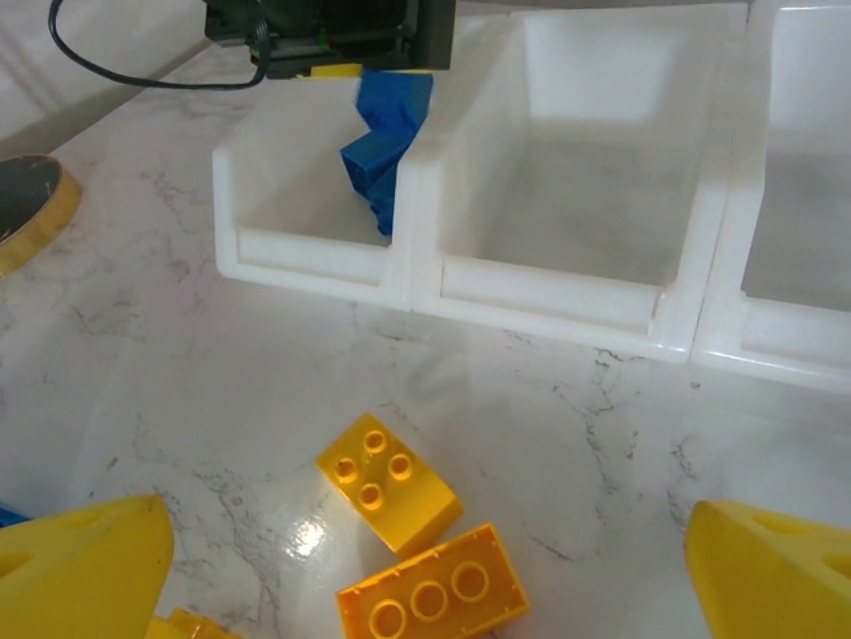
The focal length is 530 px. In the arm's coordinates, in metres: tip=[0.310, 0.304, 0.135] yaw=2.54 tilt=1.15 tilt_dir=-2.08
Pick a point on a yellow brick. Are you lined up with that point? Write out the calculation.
Yellow brick: at (459, 589)
Going straight down, the gripper lands at: (494, 636)
Offset right in the image: about -0.011 m
Offset up in the image: about 0.016 m
Image right, in the arm's axes = (cos(yaw), sin(yaw)) = (cos(2.54), sin(2.54)) = (-0.824, 0.566)
Image up, in the arm's axes = (-sin(yaw), cos(yaw)) = (-0.566, -0.824)
Move = offset right * image right + offset up * image up = -0.011 * (-0.824, 0.566) + 0.016 * (-0.566, -0.824) = (0.000, -0.019) m
Goal = tip + move = (0.310, 0.304) + (0.000, -0.019) = (0.310, 0.285) m
Distance to move = sqrt(0.000^2 + (-0.019)^2) = 0.019 m
Lined up (within 0.02 m)? 0.019 < 0.02, so yes
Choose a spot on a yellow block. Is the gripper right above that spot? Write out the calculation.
Yellow block: at (391, 486)
Going straight down, the gripper lands at: (494, 636)
Offset right in the image: about -0.036 m
Offset up in the image: about 0.052 m
Image right, in the arm's axes = (cos(yaw), sin(yaw)) = (cos(2.54), sin(2.54)) = (-0.824, 0.566)
Image up, in the arm's axes = (-sin(yaw), cos(yaw)) = (-0.566, -0.824)
Move = offset right * image right + offset up * image up = -0.036 * (-0.824, 0.566) + 0.052 * (-0.566, -0.824) = (0.000, -0.063) m
Goal = tip + move = (0.310, 0.304) + (0.000, -0.063) = (0.310, 0.241) m
Distance to move = sqrt(0.000^2 + (-0.063)^2) = 0.063 m
Lined up (within 0.02 m)? 0.063 >= 0.02, so no
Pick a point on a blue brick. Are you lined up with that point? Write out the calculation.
Blue brick: at (391, 99)
Going straight down, the gripper lands at: (494, 636)
Offset right in the image: about -0.031 m
Offset up in the image: about 0.265 m
Image right, in the arm's axes = (cos(yaw), sin(yaw)) = (cos(2.54), sin(2.54)) = (-0.824, 0.566)
Image up, in the arm's axes = (-sin(yaw), cos(yaw)) = (-0.566, -0.824)
Move = offset right * image right + offset up * image up = -0.031 * (-0.824, 0.566) + 0.265 * (-0.566, -0.824) = (-0.124, -0.236) m
Goal = tip + move = (0.310, 0.304) + (-0.124, -0.236) = (0.186, 0.068) m
Distance to move = sqrt((-0.124)^2 + (-0.236)^2) = 0.267 m
Lined up (within 0.02 m)? 0.267 >= 0.02, so no
